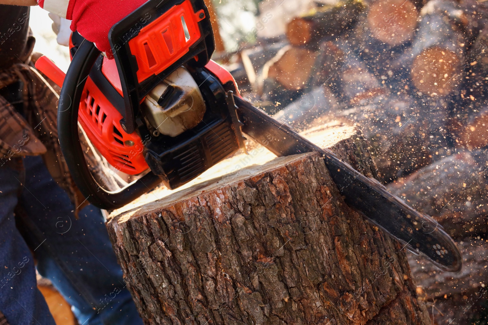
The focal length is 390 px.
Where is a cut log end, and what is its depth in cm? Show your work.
Location: (436, 71)
Edges: (413, 83), (460, 59)
Size in the image = √((460 − 413)² + (83 − 59)²) = 53 px
Physical size ≈ 15.8 cm
Distance from the camera = focal length × physical size / size in the image = 390 × 15.8 / 53 = 116.3 cm
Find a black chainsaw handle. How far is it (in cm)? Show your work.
Location: (73, 138)
Edges: (73, 56), (110, 209)
Size in the image = √((110 − 73)² + (209 − 56)²) = 157 px
Physical size ≈ 24.9 cm
Distance from the camera = focal length × physical size / size in the image = 390 × 24.9 / 157 = 61.9 cm
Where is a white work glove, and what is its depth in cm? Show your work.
Location: (61, 29)
Edges: (53, 13), (67, 46)
Size in the image = √((67 − 53)² + (46 − 13)²) = 36 px
Physical size ≈ 6.1 cm
Distance from the camera = focal length × physical size / size in the image = 390 × 6.1 / 36 = 66.1 cm
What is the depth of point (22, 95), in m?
0.760
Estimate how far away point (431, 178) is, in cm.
99.8
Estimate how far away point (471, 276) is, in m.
0.901
